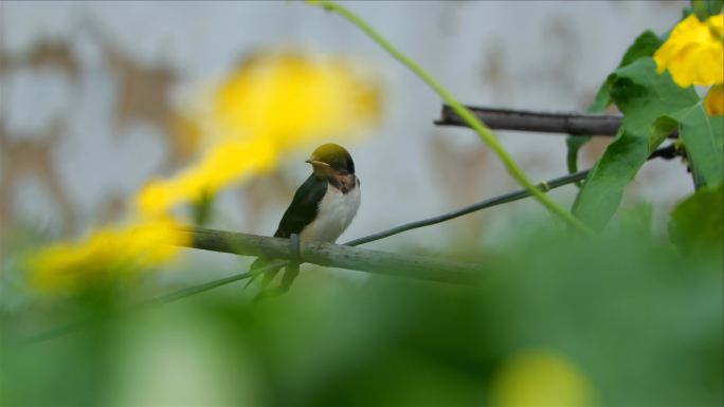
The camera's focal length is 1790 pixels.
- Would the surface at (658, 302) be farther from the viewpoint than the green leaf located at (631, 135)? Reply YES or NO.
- NO
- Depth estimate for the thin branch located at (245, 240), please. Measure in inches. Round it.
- I'd say 58 inches.
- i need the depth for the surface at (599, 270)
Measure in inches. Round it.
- Depth: 36 inches.
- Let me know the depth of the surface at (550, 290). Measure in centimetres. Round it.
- Close to 90 centimetres.
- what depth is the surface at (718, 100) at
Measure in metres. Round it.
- Looks like 1.50 metres.
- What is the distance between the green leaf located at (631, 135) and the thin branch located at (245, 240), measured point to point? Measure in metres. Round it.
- About 0.42 metres.
